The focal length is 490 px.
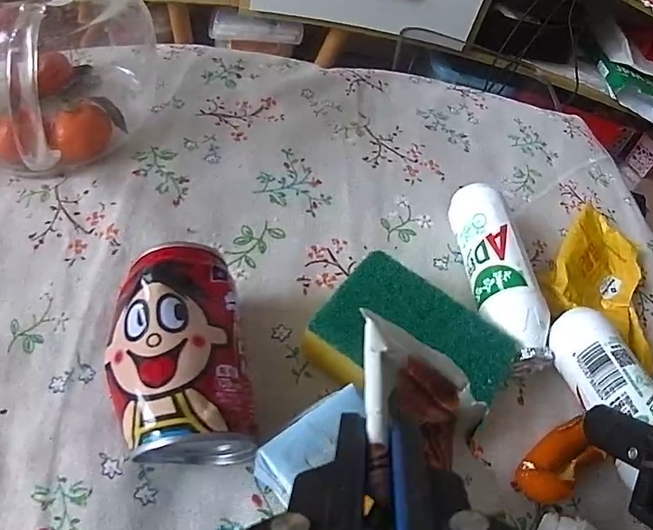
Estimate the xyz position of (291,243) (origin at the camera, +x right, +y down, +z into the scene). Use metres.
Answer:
(-0.020, -0.012, 0.272)

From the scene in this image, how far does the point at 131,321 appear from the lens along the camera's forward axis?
0.178 meters

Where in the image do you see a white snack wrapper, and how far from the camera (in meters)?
(408, 385), 0.123 meters

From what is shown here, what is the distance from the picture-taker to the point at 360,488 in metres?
0.082

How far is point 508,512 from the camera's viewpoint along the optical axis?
195 millimetres

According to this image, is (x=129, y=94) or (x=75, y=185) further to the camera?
(x=129, y=94)

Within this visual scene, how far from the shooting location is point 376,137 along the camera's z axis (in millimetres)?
344

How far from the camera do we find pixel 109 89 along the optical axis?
0.265m

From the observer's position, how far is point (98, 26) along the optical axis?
0.231 m

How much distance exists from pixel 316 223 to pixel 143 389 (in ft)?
0.499

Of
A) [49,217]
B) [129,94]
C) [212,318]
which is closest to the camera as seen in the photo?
[212,318]

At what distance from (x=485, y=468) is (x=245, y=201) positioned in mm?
196

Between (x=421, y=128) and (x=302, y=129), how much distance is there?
94mm

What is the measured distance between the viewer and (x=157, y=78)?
13.23 inches

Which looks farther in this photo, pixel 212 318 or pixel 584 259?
pixel 584 259

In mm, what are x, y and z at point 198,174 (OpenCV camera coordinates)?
(-78, -56, 287)

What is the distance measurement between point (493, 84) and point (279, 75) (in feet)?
2.024

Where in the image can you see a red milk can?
[178, 350]

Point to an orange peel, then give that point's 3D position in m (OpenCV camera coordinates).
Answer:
(555,465), at (0.107, 0.094, 0.199)

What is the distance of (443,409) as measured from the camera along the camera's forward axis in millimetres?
131
